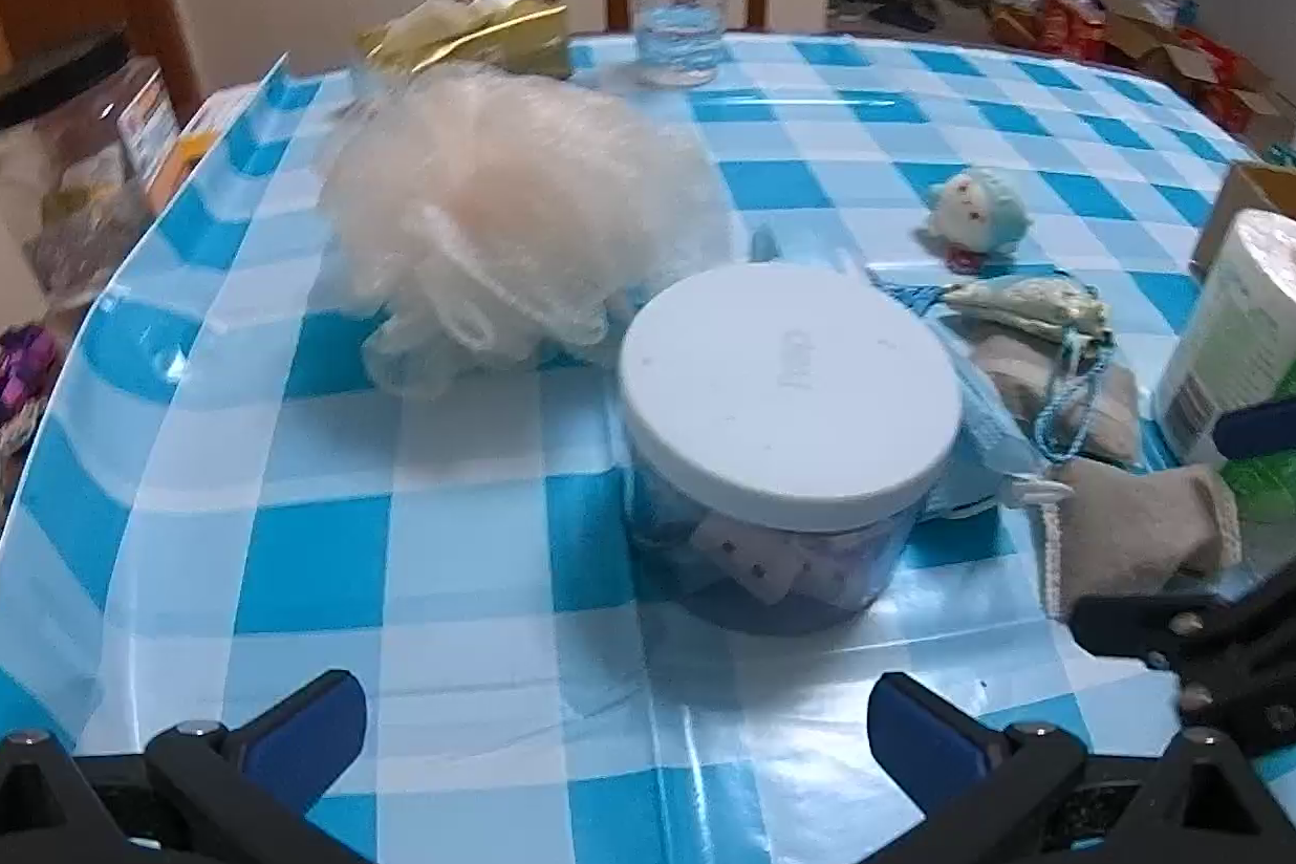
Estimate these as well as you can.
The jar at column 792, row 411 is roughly 8.8 cm across.
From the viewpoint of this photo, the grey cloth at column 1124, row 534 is 23.4 cm away.
